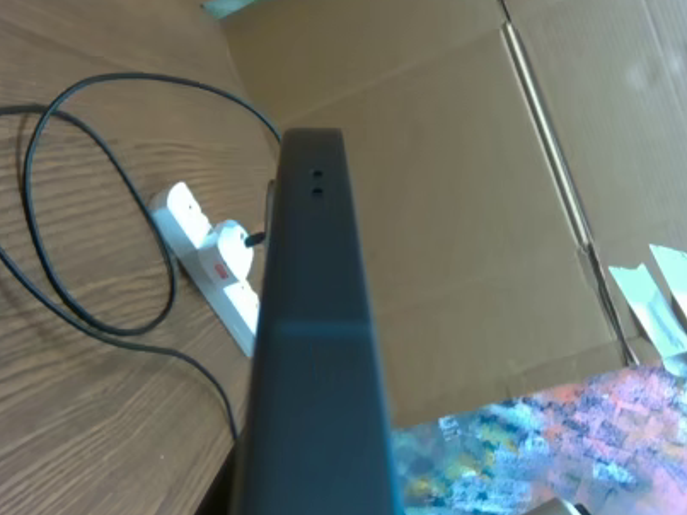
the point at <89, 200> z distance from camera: 17.1 inches
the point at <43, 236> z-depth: 14.6 inches
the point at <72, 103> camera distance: 18.1 inches
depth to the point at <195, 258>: 20.9 inches
